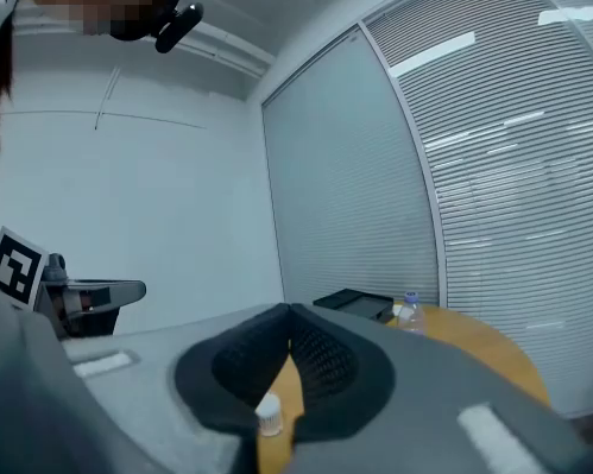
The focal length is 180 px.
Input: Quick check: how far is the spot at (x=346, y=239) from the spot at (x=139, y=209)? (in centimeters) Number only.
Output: 135.7
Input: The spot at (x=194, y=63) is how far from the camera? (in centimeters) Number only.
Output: 120.8
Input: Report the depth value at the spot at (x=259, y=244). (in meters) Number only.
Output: 1.540
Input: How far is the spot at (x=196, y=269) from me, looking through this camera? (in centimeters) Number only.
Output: 119.4
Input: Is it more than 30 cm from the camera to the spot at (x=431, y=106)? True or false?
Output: true
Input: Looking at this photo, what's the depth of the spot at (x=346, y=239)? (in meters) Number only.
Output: 0.999
